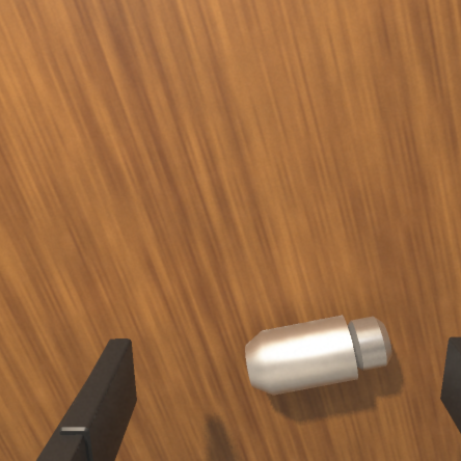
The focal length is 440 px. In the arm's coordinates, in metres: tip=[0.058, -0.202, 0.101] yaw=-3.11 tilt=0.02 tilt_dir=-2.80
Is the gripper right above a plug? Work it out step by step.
Plug: pixel (316, 353)
Spot straight below the gripper: (278, 299)
Gap right in the image: about 0.012 m
Gap up in the image: about -0.010 m
Image right, in the arm's axes = (cos(yaw), sin(yaw)) = (cos(-3.11), sin(-3.11)) = (-1.000, -0.032)
Image up, in the arm's axes = (-sin(yaw), cos(yaw)) = (0.032, -1.000)
Move = gap right * image right + gap up * image up = 0.012 * (-1.000, -0.032) + (-0.010) * (0.032, -1.000) = (-0.012, 0.010) m
Goal = tip + move = (0.058, -0.202) + (-0.012, 0.010) = (0.046, -0.192) m
Length of the move = sqrt((-0.012)^2 + 0.010^2) = 0.016 m
Lined up (within 0.02 m)? 0.016 < 0.02, so yes
